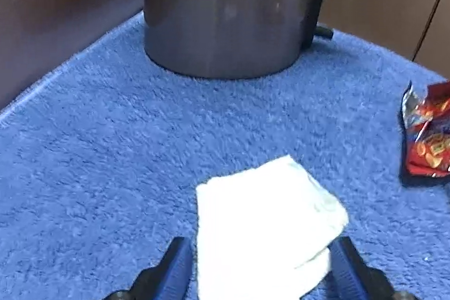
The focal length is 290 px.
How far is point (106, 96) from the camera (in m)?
0.181
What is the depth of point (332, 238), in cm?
12.1
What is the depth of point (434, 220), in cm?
14.7
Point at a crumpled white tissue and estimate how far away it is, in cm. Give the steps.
Location: (267, 249)
Endpoints: (196, 264), (343, 229)
Size in pixels = √((343 − 196)² + (264 − 229)²) = 151 px
Real size ≈ 6.6 cm
Distance = focal length × real size / size in pixels = 290 × 6.6 / 151 = 12.7 cm
